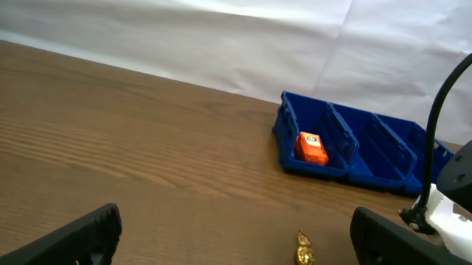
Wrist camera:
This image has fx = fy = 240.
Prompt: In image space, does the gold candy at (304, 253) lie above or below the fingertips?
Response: below

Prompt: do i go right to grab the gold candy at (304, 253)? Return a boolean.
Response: true

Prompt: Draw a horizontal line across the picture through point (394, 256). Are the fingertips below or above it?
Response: above

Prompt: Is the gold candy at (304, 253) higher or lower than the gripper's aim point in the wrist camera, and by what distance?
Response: 0.172 metres down

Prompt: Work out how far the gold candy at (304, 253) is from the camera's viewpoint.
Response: approx. 0.273 metres

